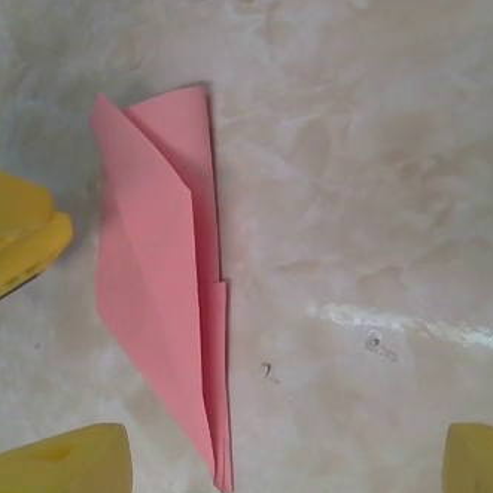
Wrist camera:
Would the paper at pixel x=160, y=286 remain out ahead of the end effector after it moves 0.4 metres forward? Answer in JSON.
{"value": false}
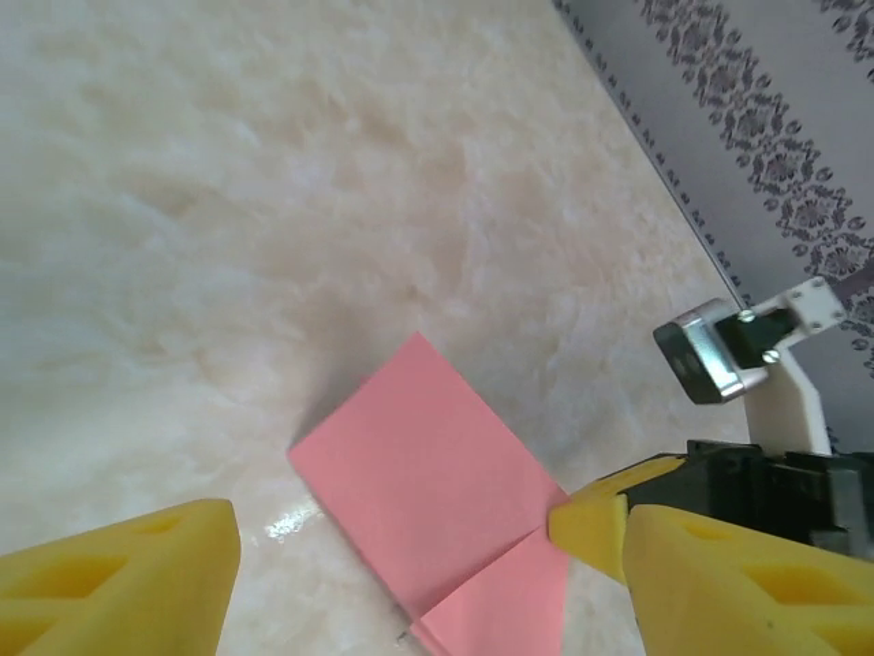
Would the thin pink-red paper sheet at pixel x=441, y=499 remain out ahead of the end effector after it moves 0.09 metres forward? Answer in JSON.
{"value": true}
